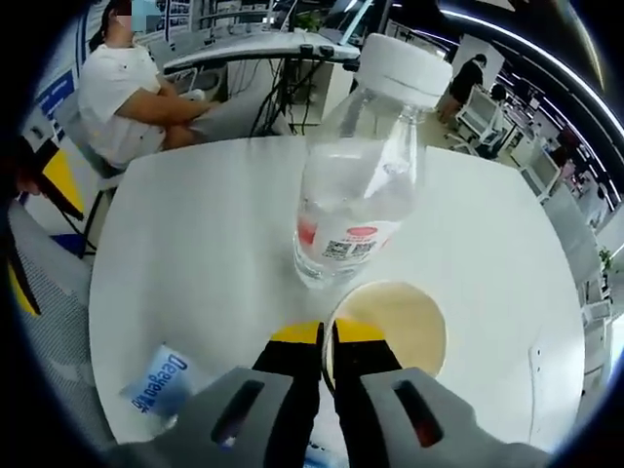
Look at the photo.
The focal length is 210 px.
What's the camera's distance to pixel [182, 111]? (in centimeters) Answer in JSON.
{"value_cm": 46.3}
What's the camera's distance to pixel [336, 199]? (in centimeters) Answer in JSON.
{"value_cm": 8.1}
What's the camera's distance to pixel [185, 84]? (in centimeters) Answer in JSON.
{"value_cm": 105.2}
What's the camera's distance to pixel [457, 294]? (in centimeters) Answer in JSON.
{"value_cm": 19.1}
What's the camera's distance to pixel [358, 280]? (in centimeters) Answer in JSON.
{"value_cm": 18.4}
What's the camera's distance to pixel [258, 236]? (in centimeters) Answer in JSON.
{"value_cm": 19.2}
